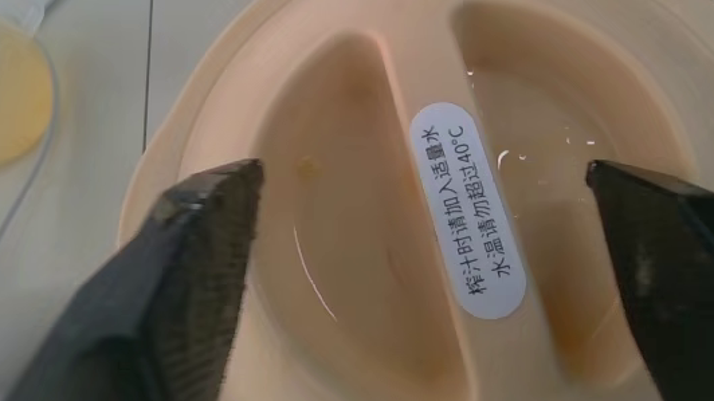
To get to the lid, does the white label need to travel up or down in the frame? Answer: up
Centring the white label horizontally in the frame: does it need to travel right or left? Answer: left
Looking at this image, is the white label narrow enough for a gripper whose fingers open to 1 inch? Answer: yes
